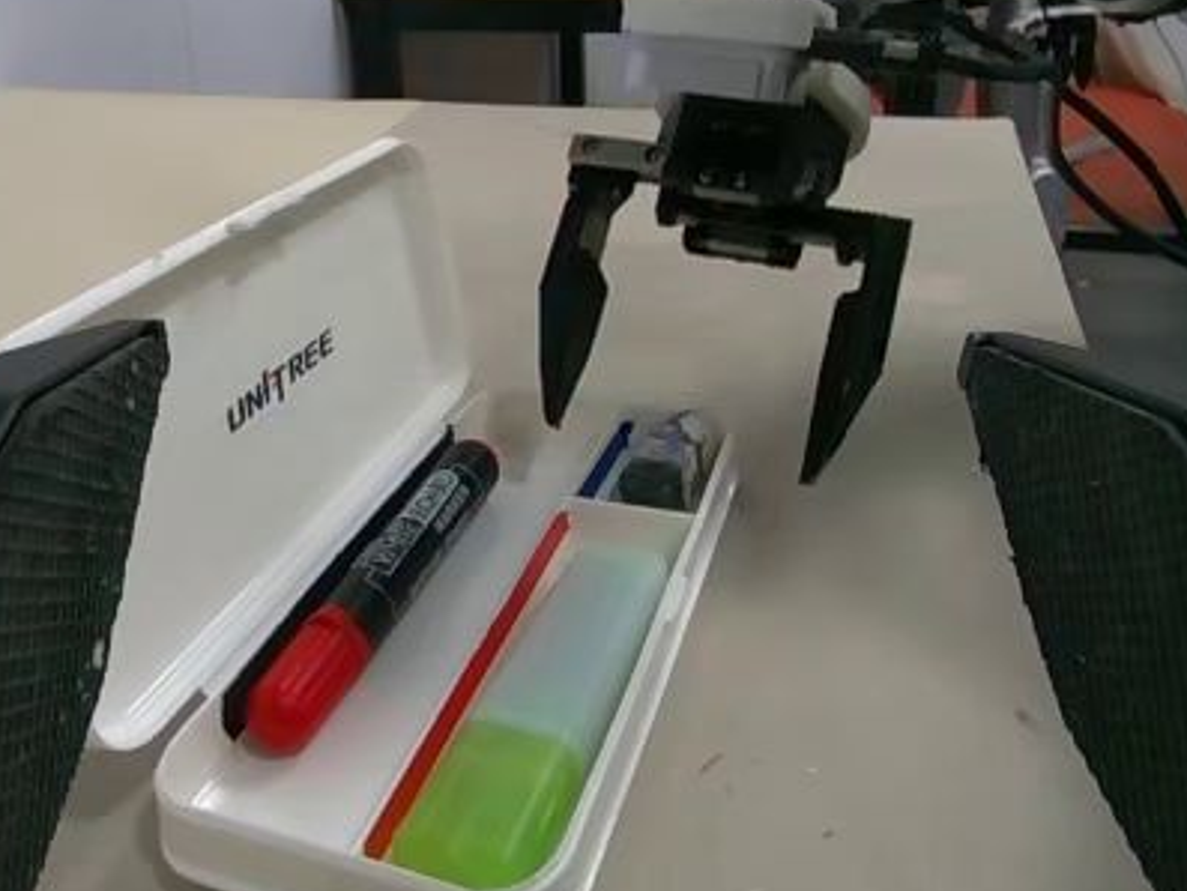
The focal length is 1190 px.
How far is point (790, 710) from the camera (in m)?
0.266
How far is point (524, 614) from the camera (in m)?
0.297
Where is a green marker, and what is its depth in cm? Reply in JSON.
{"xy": [491, 814], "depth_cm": 22.6}
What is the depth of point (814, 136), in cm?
33.1
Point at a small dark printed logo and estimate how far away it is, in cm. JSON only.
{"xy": [270, 393], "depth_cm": 30.0}
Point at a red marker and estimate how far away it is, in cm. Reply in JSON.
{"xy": [351, 626], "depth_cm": 27.5}
